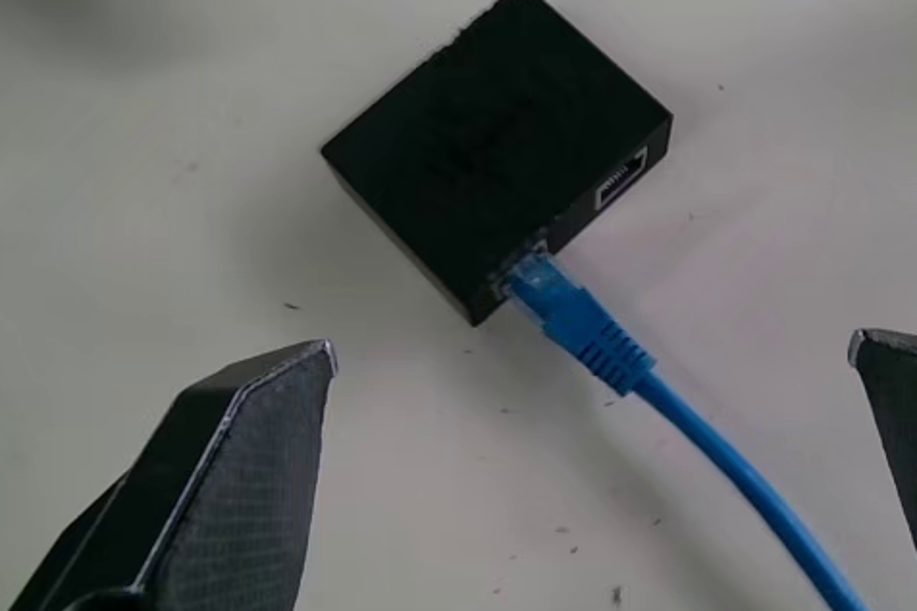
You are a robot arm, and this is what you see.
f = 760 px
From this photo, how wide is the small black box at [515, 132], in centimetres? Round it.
I'd estimate 6 centimetres.
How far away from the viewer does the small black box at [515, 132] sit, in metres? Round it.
I'd estimate 0.15 metres.
